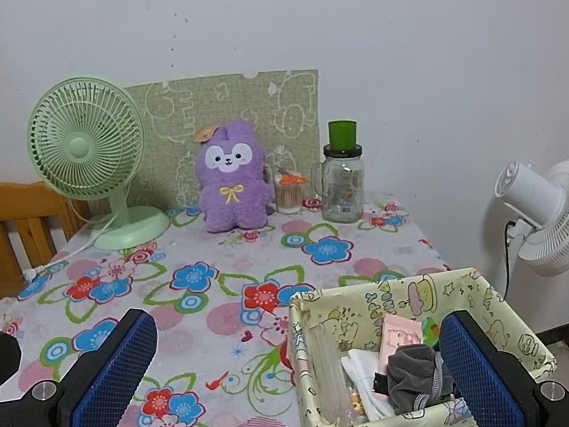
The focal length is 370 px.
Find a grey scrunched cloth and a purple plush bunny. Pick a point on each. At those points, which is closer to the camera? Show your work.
Grey scrunched cloth: pixel (419, 379), depth ≈ 24.2 cm
Purple plush bunny: pixel (229, 166), depth ≈ 66.6 cm
Compare the depths: 24.2 < 66.6
Answer: grey scrunched cloth
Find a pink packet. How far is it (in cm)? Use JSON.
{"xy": [399, 331], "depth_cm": 31.4}
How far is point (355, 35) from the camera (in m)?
0.683
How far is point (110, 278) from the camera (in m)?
0.531
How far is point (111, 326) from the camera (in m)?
0.423
